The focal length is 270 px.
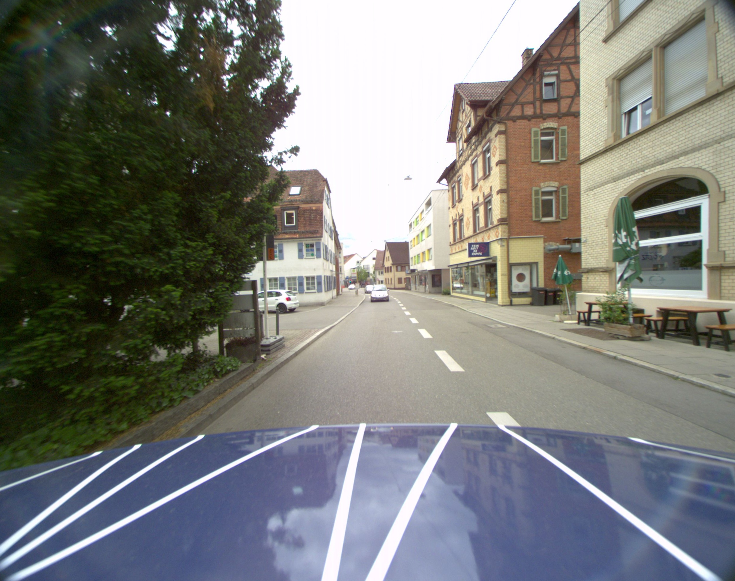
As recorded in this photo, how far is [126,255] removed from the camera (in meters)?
2.00

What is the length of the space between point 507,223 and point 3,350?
17.6m

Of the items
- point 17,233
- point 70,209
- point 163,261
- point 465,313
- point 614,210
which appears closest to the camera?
point 17,233

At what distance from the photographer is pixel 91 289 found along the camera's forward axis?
6.68 ft

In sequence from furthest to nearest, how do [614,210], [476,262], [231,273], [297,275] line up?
[297,275] > [476,262] > [614,210] > [231,273]

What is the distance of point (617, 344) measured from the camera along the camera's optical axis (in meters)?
6.75

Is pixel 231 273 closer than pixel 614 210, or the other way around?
pixel 231 273

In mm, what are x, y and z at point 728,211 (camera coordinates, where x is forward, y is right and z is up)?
(5958, 7813, 1701)

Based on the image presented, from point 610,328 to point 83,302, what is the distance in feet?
32.0

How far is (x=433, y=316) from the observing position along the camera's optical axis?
13.9m

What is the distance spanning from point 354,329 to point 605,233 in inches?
355

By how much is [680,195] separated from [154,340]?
13.9 meters

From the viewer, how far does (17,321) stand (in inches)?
88.6

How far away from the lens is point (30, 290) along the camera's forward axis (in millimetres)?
2009

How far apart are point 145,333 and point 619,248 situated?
9176 millimetres

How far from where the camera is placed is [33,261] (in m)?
1.75

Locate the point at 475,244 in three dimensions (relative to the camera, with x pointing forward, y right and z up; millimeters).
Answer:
(19339, 7721, 3286)

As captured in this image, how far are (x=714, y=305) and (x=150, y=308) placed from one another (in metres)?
10.6

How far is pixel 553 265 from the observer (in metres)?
15.3

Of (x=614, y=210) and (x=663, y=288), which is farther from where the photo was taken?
(x=614, y=210)

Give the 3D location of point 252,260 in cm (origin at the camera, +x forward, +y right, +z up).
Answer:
(399, -171, 45)

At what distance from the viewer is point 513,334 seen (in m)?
8.94

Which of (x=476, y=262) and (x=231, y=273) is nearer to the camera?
(x=231, y=273)
